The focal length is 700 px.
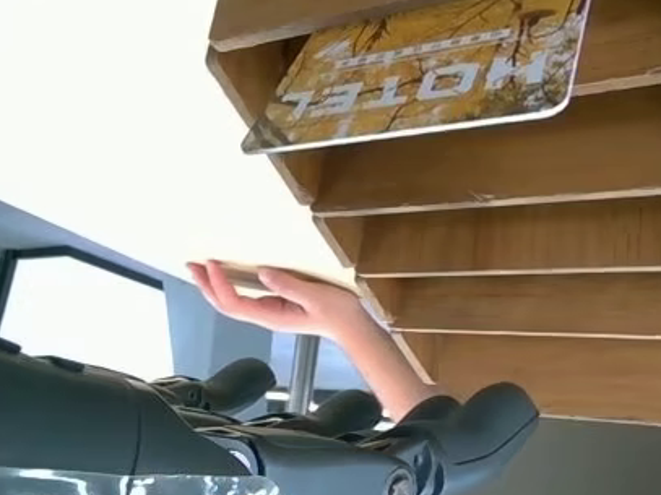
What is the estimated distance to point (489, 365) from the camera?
217 mm

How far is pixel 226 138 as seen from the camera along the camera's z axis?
0.382m

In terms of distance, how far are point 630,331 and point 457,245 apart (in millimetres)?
49

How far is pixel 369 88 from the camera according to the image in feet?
0.368

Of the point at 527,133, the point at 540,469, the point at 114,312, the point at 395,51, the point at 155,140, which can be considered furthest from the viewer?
the point at 114,312

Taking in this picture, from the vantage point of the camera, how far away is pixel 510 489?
282mm

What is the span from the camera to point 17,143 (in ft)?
1.408

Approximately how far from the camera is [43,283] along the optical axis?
10.830ft

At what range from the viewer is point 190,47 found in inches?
11.84

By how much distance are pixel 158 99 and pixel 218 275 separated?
286 millimetres

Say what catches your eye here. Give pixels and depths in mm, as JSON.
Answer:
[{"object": "yellow HOTEL key card", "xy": [424, 64], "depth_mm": 111}]

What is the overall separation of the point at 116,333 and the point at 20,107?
3.316 m

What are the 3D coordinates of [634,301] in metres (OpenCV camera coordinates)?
(0.078, 0.014, 0.176)

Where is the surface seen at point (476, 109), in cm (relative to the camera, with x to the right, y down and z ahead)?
(2.0, -1.9, 9.6)

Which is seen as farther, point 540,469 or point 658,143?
point 540,469

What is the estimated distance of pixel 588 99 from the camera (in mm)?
152

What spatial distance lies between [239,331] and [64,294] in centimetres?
211.5
